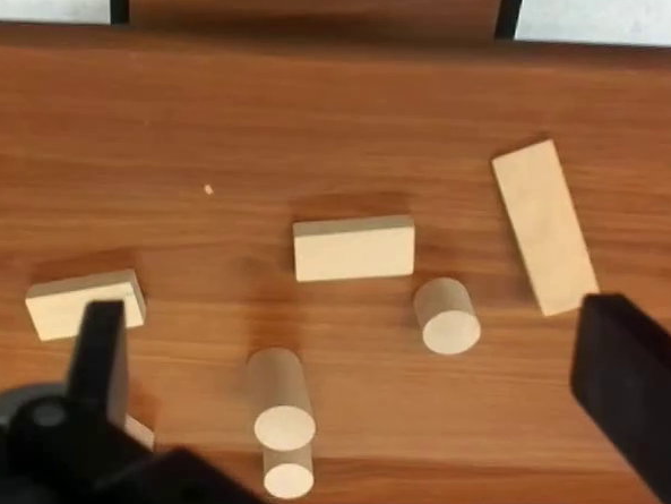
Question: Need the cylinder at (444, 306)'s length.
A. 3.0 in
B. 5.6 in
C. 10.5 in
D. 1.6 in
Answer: D

